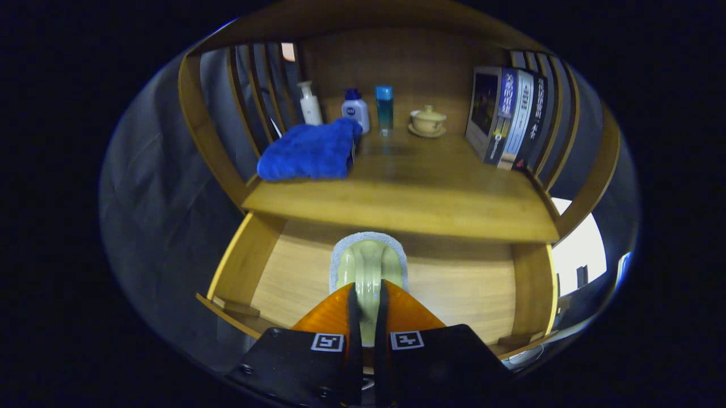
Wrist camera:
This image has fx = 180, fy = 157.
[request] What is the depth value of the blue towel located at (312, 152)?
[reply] ~28.8cm
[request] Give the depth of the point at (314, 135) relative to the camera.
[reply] ~33.1cm
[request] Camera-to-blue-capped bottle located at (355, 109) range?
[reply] ~39.2cm
